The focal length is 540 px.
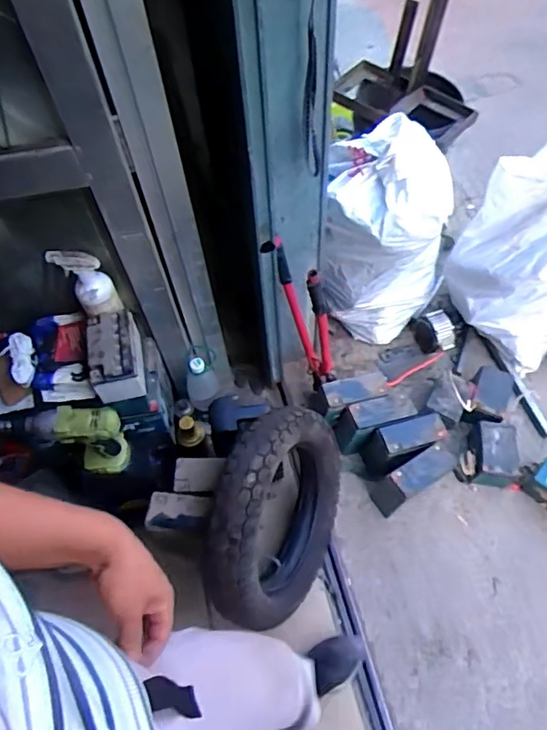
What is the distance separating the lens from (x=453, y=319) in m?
1.65

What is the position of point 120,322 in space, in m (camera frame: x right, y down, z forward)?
(-0.287, -0.080, 1.007)

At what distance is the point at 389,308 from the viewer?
5.378 ft

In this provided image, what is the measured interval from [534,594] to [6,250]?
143.6 cm

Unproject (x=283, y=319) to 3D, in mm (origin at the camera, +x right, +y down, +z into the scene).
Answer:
(28, -125, 1463)

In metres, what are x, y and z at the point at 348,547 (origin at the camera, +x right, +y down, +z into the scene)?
(0.193, 0.468, 1.377)

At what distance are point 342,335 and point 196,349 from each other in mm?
629

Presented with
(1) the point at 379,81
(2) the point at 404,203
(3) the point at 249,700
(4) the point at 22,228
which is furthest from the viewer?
(1) the point at 379,81

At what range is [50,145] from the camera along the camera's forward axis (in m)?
0.79

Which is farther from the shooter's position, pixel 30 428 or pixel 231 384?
pixel 231 384

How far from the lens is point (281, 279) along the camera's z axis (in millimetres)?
1233

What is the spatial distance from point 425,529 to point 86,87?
4.128ft

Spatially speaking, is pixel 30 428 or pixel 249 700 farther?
pixel 30 428

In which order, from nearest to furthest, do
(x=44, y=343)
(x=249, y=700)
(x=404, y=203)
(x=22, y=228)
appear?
(x=249, y=700)
(x=22, y=228)
(x=44, y=343)
(x=404, y=203)

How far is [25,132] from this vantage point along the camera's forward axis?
780mm

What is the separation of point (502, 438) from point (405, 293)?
1.639 ft

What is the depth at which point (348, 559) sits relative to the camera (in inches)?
53.36

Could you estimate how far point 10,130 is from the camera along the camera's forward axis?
774 millimetres

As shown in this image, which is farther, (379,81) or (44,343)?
(379,81)

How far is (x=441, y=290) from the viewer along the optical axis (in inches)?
71.35

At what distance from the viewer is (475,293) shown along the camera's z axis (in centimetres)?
152.3

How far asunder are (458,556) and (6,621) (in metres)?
1.31

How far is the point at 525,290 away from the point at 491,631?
878 mm
